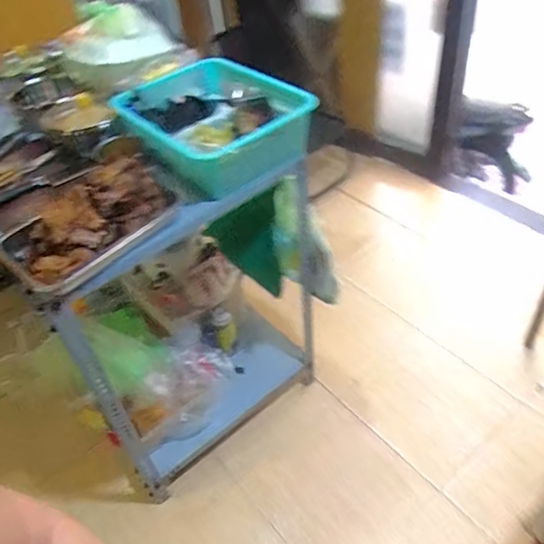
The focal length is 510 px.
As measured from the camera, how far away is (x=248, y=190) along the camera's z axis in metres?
1.10

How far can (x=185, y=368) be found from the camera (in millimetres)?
1462

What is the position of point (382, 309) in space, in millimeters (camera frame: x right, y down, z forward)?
(429, 145, 1967)

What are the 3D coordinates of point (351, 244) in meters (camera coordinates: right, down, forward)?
(0.330, -0.115, 2.108)

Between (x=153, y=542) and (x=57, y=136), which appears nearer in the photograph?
(x=57, y=136)

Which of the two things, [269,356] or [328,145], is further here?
[328,145]

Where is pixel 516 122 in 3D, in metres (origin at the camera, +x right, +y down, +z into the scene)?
(1.239, -0.760, 2.581)

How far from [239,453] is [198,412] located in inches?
9.21

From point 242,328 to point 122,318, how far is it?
0.38 m

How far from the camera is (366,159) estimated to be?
2.61m

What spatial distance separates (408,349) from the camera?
1768 mm

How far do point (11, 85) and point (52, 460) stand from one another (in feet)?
3.30

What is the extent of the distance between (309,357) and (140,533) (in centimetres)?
69.1

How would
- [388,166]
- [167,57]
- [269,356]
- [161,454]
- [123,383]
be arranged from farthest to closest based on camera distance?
[388,166] → [269,356] → [161,454] → [167,57] → [123,383]

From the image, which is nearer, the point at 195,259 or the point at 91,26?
the point at 91,26

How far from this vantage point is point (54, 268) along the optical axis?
0.88 m

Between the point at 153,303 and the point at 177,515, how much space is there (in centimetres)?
61.3

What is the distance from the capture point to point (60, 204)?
90.4 cm

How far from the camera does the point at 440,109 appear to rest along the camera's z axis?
235.8 cm

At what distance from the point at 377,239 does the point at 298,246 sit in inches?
36.98

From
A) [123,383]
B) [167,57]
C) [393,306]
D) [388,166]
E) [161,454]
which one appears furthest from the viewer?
[388,166]

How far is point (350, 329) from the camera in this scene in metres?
1.84

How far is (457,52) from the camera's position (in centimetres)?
208.8
